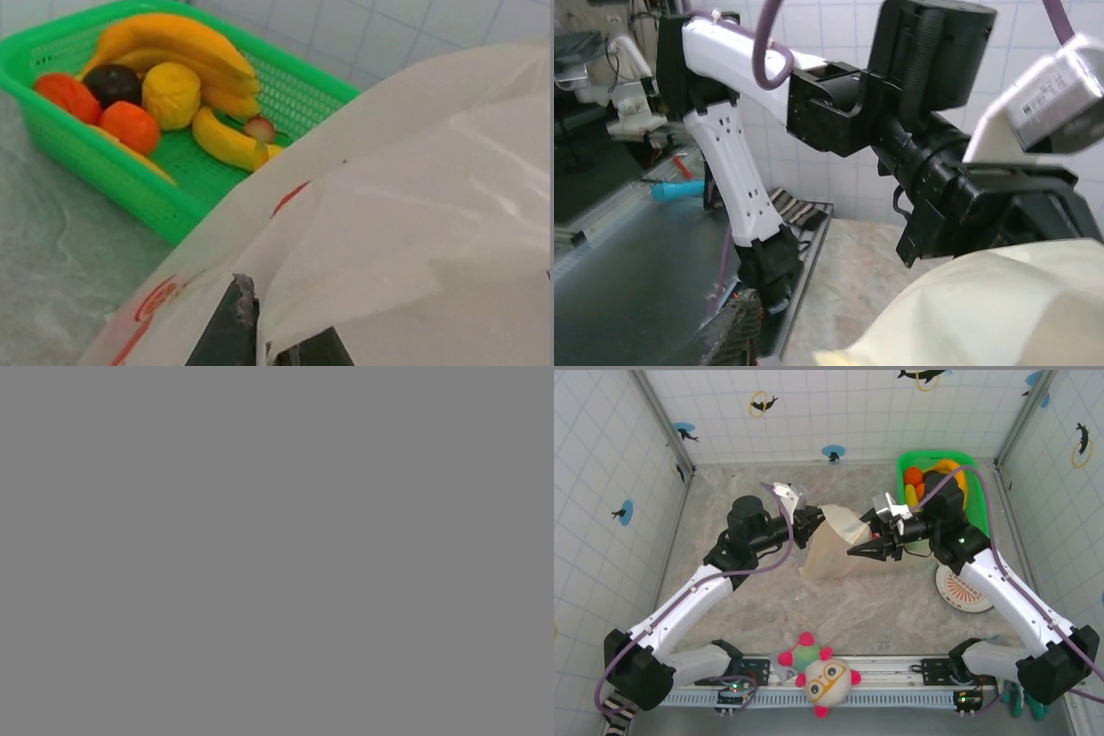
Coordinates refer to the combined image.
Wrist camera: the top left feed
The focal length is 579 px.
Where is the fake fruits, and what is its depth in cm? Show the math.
Position in the image: (172, 92)
Edges: (171, 62), (171, 131)
Apparent size = 131 - 62 = 69 px
Actual size ≈ 7.5 cm
Depth = focal length × actual size / apparent size = 579 × 7.5 / 69 = 62.9 cm
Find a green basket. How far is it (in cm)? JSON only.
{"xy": [84, 156], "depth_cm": 51.3}
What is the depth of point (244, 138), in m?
0.605
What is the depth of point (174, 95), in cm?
61.3
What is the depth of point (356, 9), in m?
0.779
